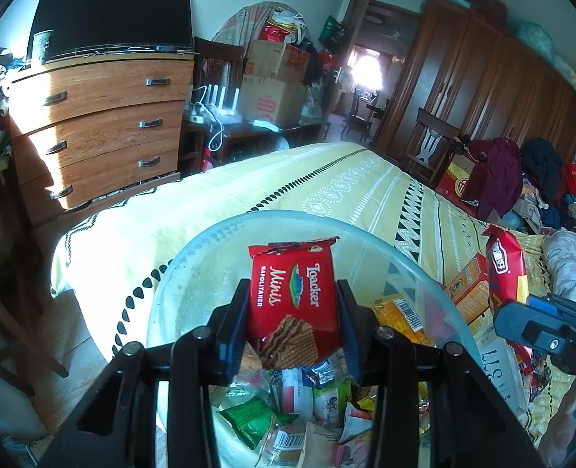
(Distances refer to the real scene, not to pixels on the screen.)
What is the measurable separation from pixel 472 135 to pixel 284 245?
227.4cm

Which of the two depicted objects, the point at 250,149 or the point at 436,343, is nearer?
the point at 436,343

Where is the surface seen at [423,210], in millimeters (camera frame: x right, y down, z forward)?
(542, -91, 849)

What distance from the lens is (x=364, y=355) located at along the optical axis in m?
0.07

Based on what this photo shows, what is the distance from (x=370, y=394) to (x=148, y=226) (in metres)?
0.38

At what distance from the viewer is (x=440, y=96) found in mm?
1504

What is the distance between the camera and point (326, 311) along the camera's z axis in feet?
0.32

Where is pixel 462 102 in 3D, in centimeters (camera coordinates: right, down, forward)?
(150.2, -112.0, 141.2)

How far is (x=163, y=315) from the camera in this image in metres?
0.13

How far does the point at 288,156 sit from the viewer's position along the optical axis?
2.509 ft

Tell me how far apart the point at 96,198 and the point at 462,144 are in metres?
2.26

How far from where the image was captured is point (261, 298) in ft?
0.33

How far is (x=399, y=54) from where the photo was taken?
7.420 ft

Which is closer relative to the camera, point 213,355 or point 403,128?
point 213,355

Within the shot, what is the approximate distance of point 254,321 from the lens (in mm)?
96

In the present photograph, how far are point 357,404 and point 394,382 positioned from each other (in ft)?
0.59

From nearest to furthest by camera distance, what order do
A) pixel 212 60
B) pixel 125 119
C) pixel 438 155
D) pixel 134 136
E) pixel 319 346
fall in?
pixel 319 346, pixel 125 119, pixel 134 136, pixel 212 60, pixel 438 155

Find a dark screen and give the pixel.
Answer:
[114, 16]
